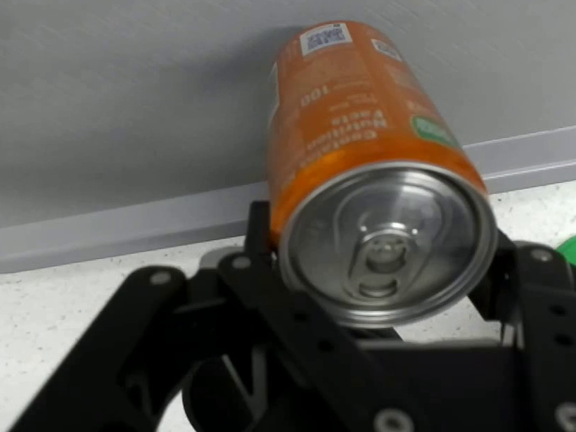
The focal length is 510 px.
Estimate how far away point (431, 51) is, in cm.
22.8
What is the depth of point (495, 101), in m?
0.239
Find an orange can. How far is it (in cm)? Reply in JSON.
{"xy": [384, 232], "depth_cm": 13.2}
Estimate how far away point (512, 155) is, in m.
0.246
